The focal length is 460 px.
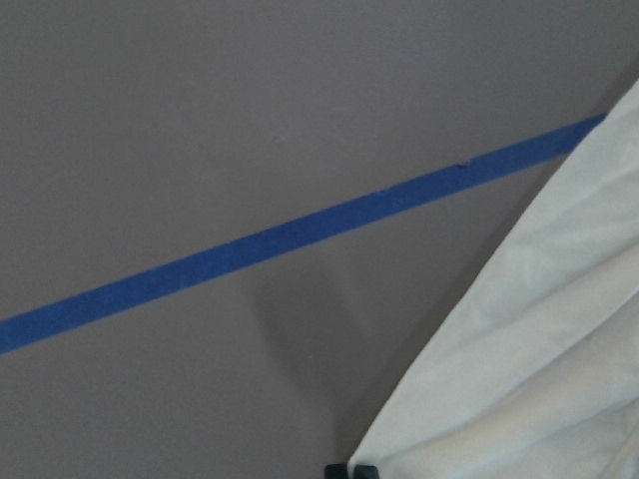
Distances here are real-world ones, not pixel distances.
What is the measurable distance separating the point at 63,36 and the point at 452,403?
0.179 m

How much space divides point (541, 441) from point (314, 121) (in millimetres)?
138

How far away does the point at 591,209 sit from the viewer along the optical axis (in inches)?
6.73

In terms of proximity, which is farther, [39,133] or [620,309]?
[620,309]

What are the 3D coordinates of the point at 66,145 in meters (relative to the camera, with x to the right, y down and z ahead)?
(-0.082, -0.031, 0.150)

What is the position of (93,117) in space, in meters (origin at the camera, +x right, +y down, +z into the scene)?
(-0.074, -0.041, 0.151)

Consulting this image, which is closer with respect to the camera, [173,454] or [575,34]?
[173,454]

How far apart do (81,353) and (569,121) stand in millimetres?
191

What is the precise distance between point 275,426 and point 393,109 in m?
0.117

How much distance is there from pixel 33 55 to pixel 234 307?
10.5 centimetres

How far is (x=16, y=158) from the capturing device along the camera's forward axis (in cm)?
14.8

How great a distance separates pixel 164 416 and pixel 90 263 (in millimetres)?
55

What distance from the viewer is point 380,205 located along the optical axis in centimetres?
16.4

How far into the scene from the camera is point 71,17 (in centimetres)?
15.1

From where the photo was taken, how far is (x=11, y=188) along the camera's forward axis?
14.7cm

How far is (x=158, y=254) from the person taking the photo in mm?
153

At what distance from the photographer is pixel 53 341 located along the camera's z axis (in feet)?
0.485

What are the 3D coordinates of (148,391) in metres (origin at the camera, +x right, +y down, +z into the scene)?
(-0.056, 0.049, 0.151)

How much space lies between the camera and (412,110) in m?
0.166

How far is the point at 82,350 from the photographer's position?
0.489 ft

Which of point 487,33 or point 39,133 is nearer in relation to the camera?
point 39,133
